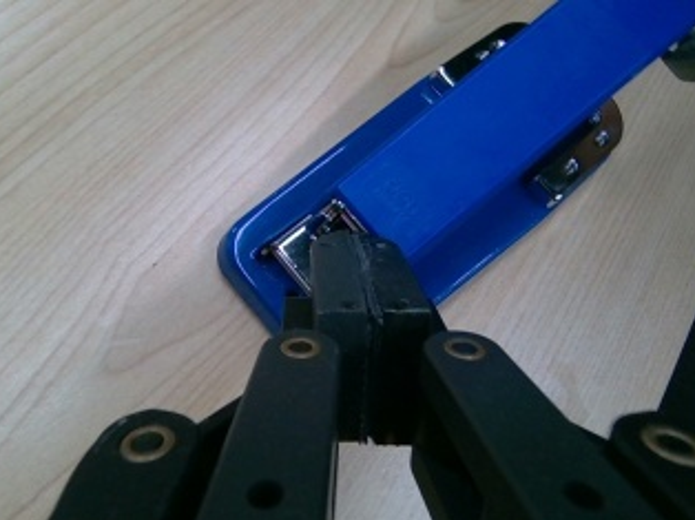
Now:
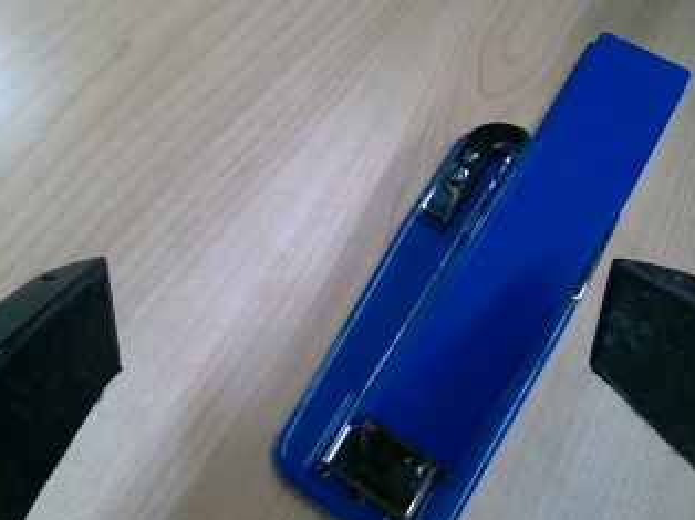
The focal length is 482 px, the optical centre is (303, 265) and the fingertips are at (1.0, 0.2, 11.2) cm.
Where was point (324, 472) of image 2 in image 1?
[268, 260]
